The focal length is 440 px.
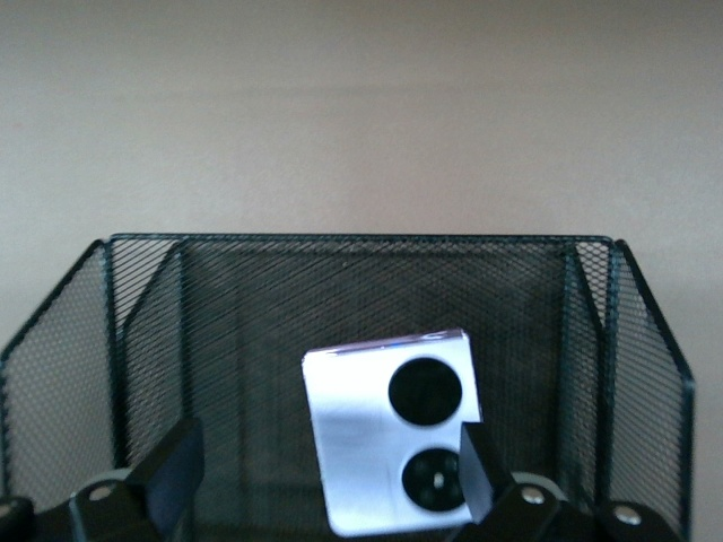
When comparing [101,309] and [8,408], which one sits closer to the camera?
[8,408]

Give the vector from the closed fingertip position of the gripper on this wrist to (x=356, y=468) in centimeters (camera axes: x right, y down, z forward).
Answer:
(0.7, 2.7, 3.1)

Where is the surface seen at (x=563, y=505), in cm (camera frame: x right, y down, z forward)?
(4.7, 5.5, 10.3)

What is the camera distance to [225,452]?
287 mm

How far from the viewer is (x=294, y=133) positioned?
0.900 ft

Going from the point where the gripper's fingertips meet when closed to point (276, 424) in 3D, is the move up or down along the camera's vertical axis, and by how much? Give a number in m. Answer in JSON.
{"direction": "down", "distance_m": 0.039}

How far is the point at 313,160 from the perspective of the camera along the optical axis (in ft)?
0.899

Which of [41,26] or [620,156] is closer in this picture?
[620,156]

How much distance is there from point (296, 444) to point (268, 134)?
20.0cm

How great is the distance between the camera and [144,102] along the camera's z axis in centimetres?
28.3

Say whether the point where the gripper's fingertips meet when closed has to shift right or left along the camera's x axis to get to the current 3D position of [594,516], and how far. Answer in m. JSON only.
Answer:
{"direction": "right", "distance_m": 0.065}

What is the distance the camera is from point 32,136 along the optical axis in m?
0.292

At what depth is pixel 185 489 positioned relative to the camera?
134 millimetres

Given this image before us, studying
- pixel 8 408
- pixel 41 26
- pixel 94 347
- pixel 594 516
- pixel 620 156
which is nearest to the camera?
pixel 594 516

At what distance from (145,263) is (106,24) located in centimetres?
17.0

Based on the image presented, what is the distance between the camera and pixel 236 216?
0.280 metres

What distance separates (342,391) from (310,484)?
0.413ft

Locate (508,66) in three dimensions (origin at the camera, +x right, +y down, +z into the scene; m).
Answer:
(0.087, -0.124, 0.260)

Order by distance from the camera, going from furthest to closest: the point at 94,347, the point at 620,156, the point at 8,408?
the point at 620,156 > the point at 94,347 > the point at 8,408

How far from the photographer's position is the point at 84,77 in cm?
28.6

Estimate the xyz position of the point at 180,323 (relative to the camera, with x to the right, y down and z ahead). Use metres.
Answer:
(-0.118, 0.032, 0.279)

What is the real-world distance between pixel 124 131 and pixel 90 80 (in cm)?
4.1

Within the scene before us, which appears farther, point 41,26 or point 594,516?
point 41,26

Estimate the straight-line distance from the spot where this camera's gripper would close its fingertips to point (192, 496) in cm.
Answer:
5.2

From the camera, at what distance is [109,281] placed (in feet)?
0.704

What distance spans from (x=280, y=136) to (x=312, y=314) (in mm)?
114

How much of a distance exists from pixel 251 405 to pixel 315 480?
0.064m
